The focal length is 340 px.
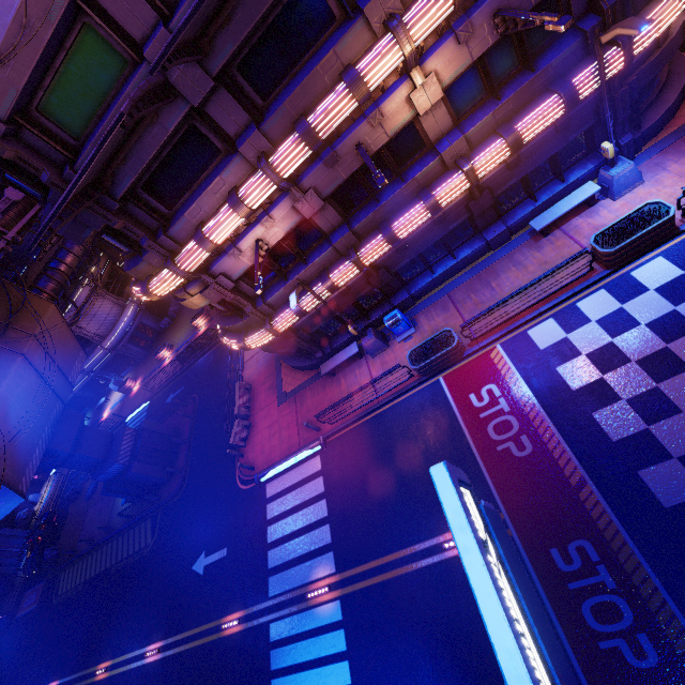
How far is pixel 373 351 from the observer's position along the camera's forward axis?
16.8 meters

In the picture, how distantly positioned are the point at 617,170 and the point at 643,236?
298cm

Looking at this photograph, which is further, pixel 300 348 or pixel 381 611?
pixel 300 348

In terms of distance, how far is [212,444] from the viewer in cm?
2303

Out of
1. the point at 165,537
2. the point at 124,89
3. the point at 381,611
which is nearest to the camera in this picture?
the point at 124,89

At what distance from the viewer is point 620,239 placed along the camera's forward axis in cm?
1147

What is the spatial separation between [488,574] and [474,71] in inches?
543

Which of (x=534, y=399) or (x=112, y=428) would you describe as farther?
(x=112, y=428)

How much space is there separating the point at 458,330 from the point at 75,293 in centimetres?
3711

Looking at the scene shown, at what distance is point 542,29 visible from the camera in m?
10.6

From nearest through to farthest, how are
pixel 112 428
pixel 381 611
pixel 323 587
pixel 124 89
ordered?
pixel 124 89 < pixel 381 611 < pixel 323 587 < pixel 112 428

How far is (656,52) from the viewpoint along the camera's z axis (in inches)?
443

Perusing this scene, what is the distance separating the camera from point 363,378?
16906mm

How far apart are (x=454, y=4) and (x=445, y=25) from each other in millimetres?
1052

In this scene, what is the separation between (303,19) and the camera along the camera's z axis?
31.3ft

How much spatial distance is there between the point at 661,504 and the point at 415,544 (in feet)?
23.2

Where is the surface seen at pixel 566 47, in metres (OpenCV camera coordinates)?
(6.89, -9.07, 10.53)

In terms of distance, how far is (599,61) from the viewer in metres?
10.0

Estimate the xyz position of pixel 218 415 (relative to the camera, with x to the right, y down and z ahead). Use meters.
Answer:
(-8.75, 5.19, 24.23)

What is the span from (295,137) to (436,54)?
474 cm

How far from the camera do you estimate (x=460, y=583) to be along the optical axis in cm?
1060

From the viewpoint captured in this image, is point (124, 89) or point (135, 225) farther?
point (135, 225)

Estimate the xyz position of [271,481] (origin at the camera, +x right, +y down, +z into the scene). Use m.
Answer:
(-3.72, 7.25, 17.91)
